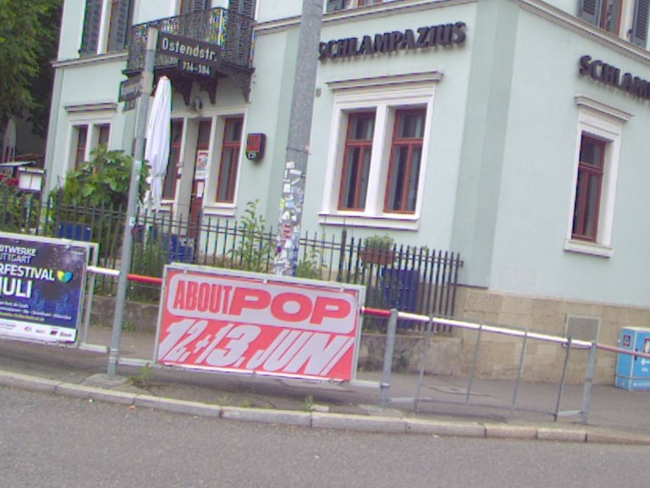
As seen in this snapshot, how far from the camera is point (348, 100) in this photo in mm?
14708

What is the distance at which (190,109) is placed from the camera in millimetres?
17766

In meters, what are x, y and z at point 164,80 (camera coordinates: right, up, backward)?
(-3.23, 3.25, -17.90)

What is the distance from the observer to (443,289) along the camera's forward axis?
41.0 ft

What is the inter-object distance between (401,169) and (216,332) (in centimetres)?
691

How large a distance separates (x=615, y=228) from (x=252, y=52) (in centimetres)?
772

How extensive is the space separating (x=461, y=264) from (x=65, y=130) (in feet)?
46.6

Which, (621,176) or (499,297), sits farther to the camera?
(621,176)

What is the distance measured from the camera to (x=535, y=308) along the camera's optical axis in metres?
13.1

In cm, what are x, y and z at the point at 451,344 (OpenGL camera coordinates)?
(187, -141, -1202)

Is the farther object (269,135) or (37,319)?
(269,135)

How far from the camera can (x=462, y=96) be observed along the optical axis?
501 inches

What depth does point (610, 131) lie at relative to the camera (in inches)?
552

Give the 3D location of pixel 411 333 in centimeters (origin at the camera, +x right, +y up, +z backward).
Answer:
(130, -127, -1225)

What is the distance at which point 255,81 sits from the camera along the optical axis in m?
16.6

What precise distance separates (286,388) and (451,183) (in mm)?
5195

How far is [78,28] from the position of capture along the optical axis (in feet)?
75.7

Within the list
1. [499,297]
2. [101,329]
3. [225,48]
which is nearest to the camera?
[101,329]

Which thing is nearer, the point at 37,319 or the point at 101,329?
the point at 37,319

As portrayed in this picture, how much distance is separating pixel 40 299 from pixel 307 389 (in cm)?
273

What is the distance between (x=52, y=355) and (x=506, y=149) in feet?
23.3

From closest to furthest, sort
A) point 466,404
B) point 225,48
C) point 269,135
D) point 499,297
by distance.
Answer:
point 466,404 < point 499,297 < point 269,135 < point 225,48

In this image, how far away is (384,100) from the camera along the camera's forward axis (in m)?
14.0
